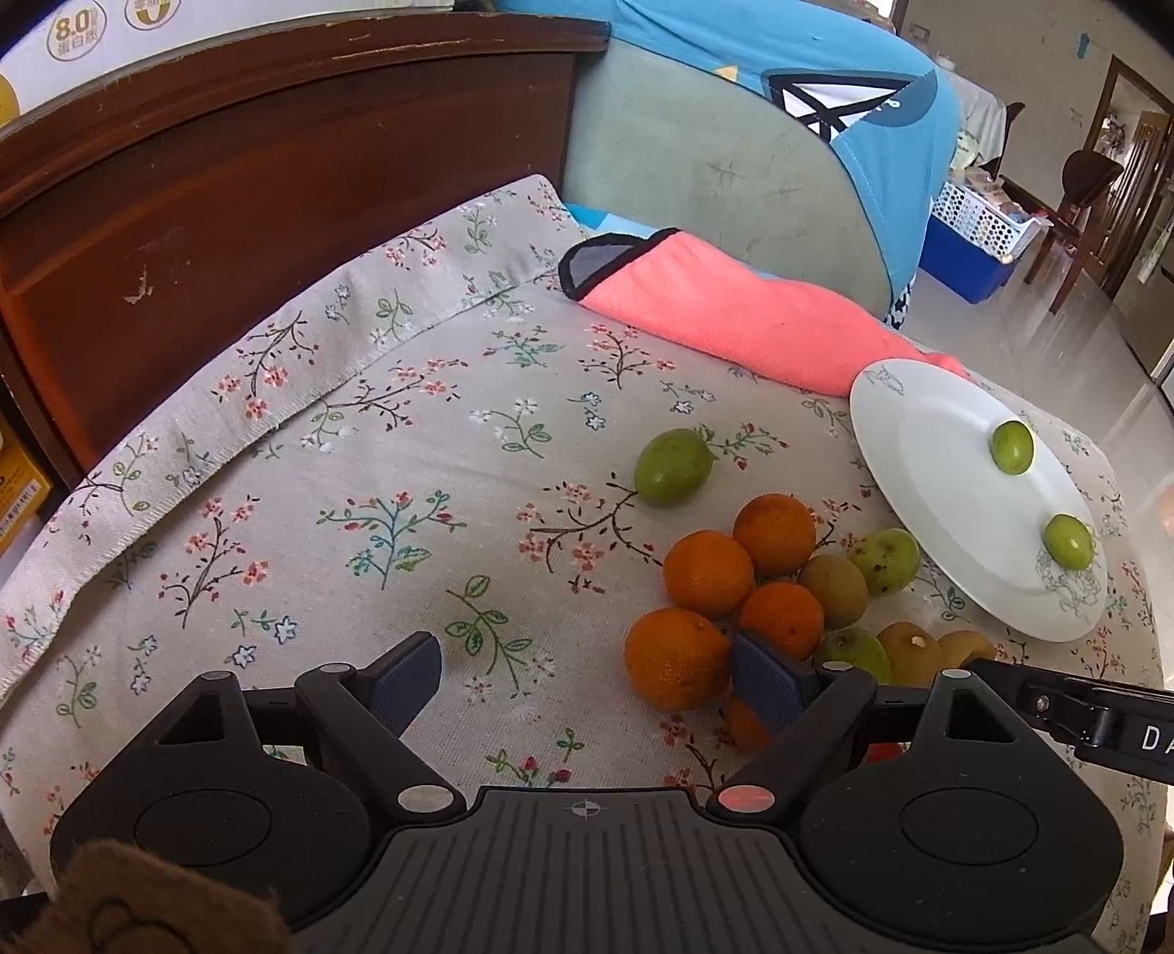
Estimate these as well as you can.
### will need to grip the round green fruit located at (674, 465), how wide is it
Approximately 1.3 inches

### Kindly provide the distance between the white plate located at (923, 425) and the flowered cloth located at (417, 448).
Approximately 11.0 inches

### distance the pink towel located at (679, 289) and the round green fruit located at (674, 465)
Approximately 5.7 inches

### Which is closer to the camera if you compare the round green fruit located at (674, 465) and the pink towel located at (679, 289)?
The round green fruit

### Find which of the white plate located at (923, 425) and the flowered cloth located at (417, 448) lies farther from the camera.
The white plate

